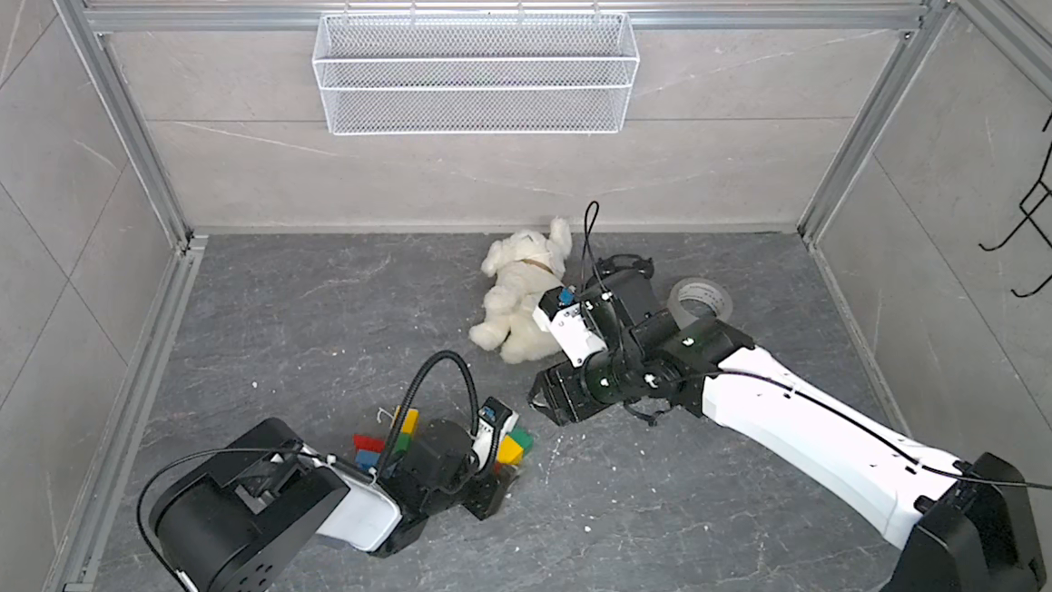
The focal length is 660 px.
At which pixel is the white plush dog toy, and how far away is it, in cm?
(520, 262), 107.2 cm
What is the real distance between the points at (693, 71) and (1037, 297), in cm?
53.1
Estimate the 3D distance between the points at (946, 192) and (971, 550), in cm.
70.4
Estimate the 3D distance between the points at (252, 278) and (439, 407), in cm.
42.0
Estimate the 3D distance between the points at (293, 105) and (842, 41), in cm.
84.1
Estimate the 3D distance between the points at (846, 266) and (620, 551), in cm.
70.0
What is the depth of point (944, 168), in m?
0.95
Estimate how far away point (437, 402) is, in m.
1.01
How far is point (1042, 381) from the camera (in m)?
0.80
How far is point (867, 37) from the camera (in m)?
0.98
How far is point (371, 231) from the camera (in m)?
1.24
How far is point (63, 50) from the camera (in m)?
0.93
